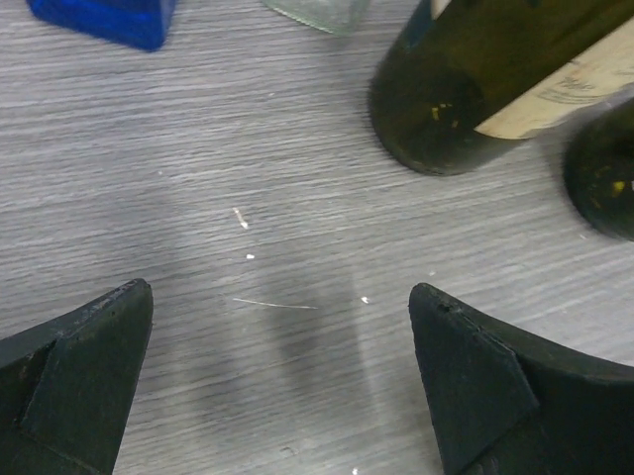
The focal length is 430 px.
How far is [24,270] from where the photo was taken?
163mm

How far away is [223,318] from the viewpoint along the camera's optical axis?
7.08 inches

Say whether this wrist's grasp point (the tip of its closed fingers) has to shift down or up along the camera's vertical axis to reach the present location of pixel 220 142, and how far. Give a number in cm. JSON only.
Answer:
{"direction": "up", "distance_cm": 6.3}

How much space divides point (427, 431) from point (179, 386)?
4.35 inches

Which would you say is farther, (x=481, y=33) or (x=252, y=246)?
(x=252, y=246)

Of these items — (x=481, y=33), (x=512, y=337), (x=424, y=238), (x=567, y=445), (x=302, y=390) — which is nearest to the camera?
(x=567, y=445)

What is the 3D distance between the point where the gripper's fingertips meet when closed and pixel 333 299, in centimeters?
5.0

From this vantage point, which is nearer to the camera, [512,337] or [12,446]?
[12,446]

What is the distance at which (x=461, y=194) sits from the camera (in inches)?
8.76

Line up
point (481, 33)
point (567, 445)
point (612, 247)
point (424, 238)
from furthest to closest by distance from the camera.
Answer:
point (612, 247) → point (424, 238) → point (481, 33) → point (567, 445)

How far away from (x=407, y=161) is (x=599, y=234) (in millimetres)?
118

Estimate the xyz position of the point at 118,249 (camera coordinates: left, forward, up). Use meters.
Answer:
(0.083, 0.174, -0.005)

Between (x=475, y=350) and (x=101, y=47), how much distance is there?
19.7 cm

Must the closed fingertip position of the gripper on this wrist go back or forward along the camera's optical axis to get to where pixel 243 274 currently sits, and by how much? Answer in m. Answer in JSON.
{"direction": "forward", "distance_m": 0.037}

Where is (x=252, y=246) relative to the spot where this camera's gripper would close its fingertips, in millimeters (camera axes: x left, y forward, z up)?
(16, 40, 15)

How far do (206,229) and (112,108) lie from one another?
6.9 centimetres

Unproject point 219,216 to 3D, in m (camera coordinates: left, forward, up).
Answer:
(0.043, 0.188, 0.009)

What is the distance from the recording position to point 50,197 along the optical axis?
0.560ft

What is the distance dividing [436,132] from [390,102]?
26 millimetres

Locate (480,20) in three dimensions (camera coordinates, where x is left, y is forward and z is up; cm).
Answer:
(-5.1, 13.6, 6.8)

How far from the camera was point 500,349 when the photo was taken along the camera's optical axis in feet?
0.29

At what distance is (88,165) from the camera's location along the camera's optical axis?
177 millimetres

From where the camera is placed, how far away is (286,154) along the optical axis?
0.662ft

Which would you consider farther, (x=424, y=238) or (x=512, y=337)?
(x=424, y=238)

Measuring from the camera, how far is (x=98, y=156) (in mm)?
179

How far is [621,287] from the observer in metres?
0.24

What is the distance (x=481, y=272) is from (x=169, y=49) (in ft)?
0.61
